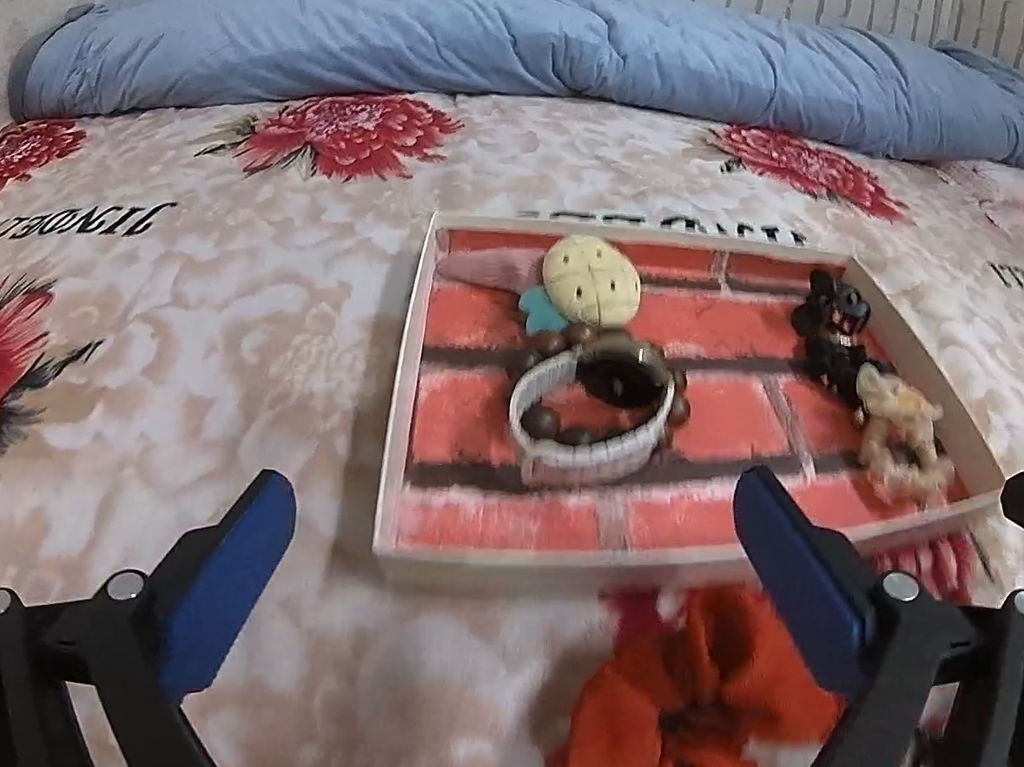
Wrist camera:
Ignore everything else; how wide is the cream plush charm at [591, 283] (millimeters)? Roughly 57 millimeters.
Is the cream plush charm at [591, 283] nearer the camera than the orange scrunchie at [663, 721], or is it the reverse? The orange scrunchie.
